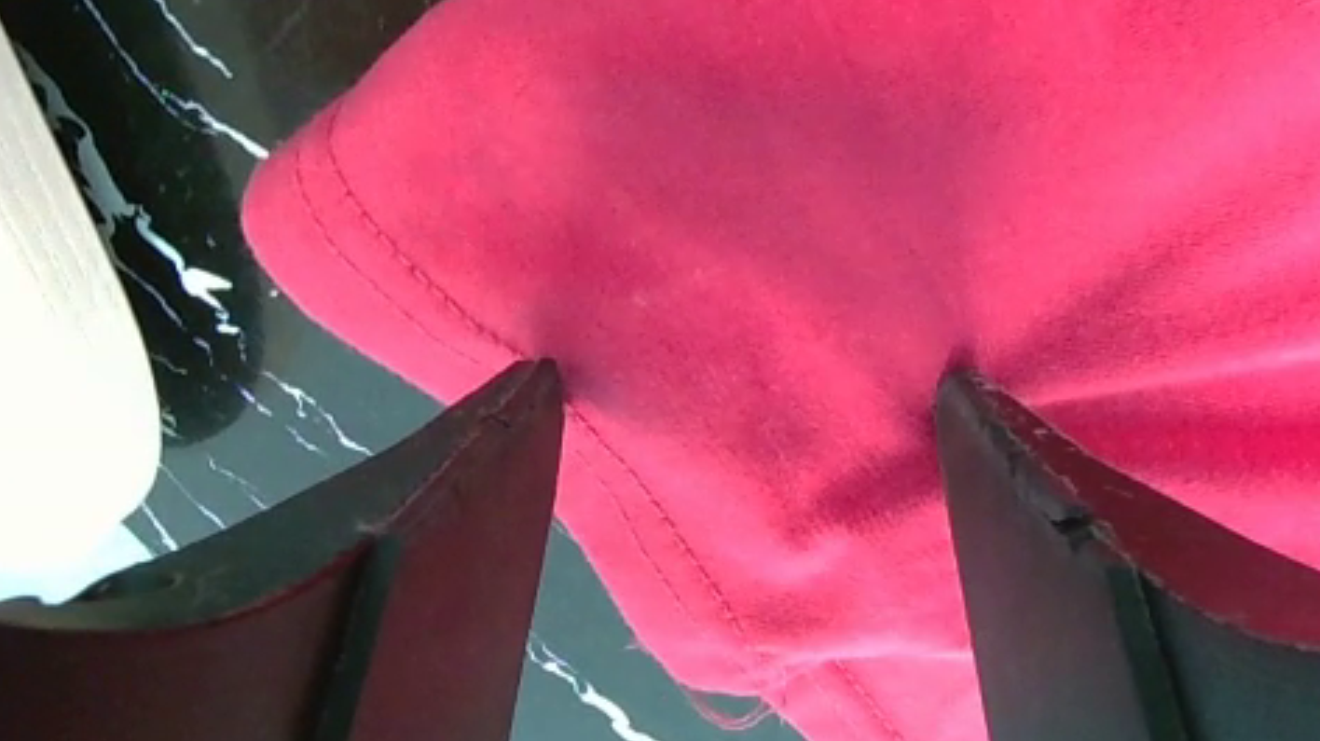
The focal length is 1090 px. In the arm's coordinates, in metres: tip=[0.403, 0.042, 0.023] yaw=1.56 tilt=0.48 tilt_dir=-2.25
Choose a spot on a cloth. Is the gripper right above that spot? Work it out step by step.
Cloth: pixel (1139, 32)
Going straight down, the gripper lands at: (775, 358)
Gap right in the picture: about 0.039 m
Gap up in the picture: about 0.055 m
Picture right, in the arm's axes = (cos(yaw), sin(yaw)) = (cos(1.56), sin(1.56)) = (0.011, 1.000)
Picture up, in the arm's axes = (-sin(yaw), cos(yaw)) = (-1.000, 0.011)
Move = gap right * picture right + gap up * picture up = 0.039 * (0.011, 1.000) + 0.055 * (-1.000, 0.011) = (-0.055, 0.040) m
Goal = tip + move = (0.403, 0.042) + (-0.055, 0.040) = (0.348, 0.082) m
Length of the move = sqrt((-0.055)^2 + 0.040^2) = 0.068 m
Lined up (within 0.02 m)? 0.068 >= 0.02, so no
